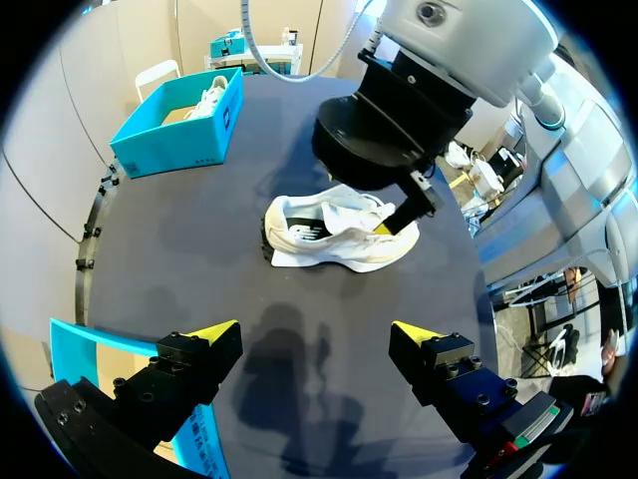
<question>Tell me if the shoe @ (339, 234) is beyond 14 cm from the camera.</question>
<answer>yep</answer>
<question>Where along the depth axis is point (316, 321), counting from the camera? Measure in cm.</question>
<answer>Approximately 33.1 cm.</answer>
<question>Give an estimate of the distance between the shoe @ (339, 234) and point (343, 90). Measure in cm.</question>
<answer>approx 79.2 cm</answer>
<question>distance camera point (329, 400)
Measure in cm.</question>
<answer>Approximately 27.5 cm.</answer>
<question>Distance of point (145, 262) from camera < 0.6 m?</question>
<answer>yep</answer>
